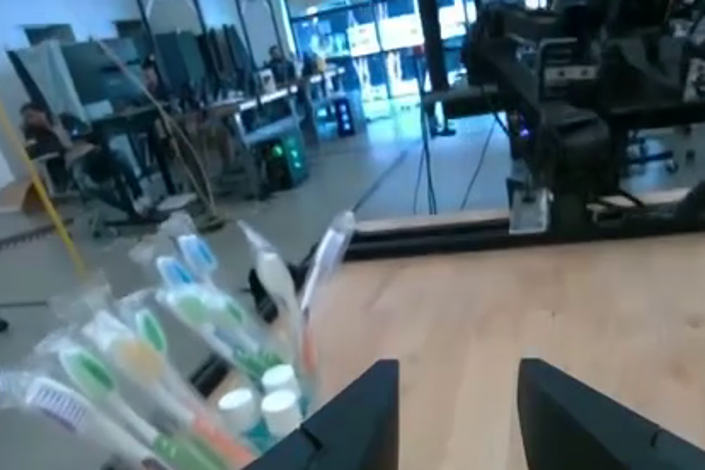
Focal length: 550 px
The up/down move of the end effector in its own frame that lines it up with the slim toothbrush at (53, 401) is 8 centimeters down.
Depth-wise, along the approach, the slim toothbrush at (53, 401) lies in front of the fingers by 12 centimeters.
From the hand's current position, the slim toothbrush at (53, 401) is to the left.
